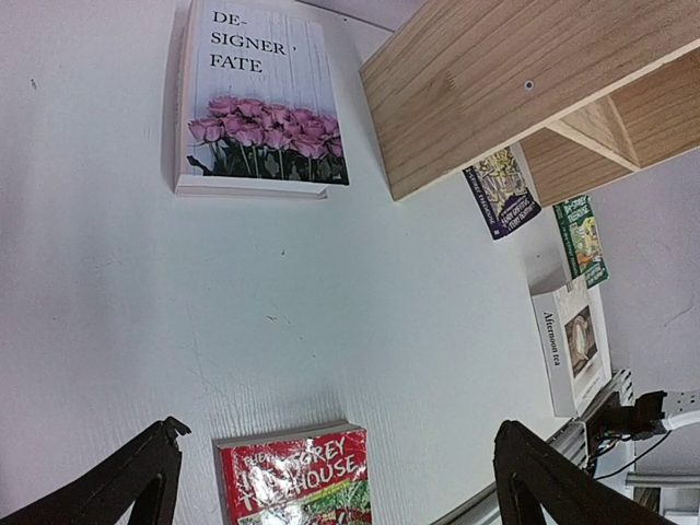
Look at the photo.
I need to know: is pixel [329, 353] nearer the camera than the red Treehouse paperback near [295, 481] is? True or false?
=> False
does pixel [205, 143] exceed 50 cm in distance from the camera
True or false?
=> False
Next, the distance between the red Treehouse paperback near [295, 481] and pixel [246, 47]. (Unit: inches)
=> About 16.1 in apart.
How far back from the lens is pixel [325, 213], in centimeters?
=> It's roughly 38.0 cm from the lens.
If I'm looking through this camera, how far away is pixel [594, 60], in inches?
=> I'd estimate 8.4 in.
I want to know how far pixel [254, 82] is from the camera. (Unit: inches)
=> Close to 12.7 in.
